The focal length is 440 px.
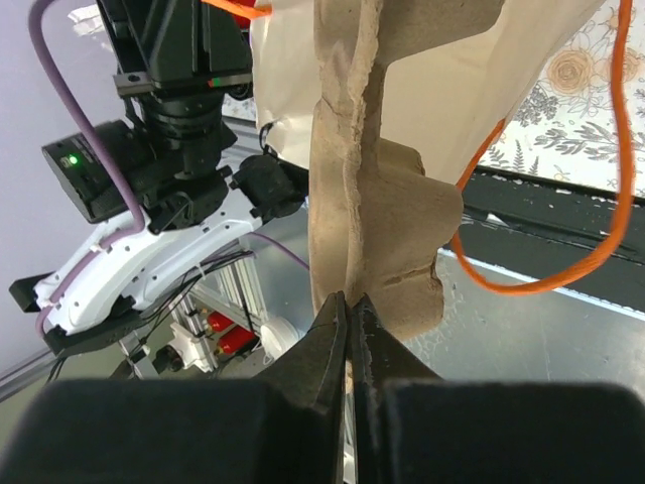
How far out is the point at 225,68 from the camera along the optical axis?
0.876 ft

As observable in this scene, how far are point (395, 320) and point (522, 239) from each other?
1.312 ft

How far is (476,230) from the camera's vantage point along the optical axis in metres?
0.538

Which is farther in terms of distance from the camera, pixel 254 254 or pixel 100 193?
pixel 254 254

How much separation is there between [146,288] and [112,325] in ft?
0.178

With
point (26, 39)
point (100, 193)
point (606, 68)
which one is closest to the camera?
point (100, 193)

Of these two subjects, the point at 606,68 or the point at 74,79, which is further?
the point at 74,79

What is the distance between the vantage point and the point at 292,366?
0.084 metres

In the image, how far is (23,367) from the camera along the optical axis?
2.501 feet

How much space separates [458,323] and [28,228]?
67.3 centimetres

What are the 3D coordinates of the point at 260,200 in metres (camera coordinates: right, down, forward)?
(-0.082, -0.056, 0.590)

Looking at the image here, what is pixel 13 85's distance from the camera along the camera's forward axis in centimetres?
63.7

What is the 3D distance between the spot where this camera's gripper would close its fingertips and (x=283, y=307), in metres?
0.872

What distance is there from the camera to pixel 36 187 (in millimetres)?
692

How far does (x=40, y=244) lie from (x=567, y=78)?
0.768 m

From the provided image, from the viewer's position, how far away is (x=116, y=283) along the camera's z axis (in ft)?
1.487

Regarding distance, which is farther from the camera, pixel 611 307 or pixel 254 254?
pixel 254 254

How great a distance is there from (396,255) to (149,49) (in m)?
0.190

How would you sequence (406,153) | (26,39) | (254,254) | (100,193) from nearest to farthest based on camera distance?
(406,153) → (100,193) → (26,39) → (254,254)

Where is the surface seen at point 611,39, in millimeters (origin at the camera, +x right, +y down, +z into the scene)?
(248, -174, 357)

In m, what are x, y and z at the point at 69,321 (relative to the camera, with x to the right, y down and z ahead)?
(-0.260, 0.082, 0.464)

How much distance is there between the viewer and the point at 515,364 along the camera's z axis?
1.953ft

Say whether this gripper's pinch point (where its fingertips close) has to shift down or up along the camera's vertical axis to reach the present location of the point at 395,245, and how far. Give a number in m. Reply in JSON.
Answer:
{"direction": "up", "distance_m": 0.019}

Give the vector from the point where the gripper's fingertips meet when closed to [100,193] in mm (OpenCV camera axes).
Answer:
(-159, -53, 156)

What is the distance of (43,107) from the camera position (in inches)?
26.41

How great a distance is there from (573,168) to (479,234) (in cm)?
14.1

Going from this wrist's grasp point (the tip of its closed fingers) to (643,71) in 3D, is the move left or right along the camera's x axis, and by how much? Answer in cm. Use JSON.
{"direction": "right", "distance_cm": 26.3}
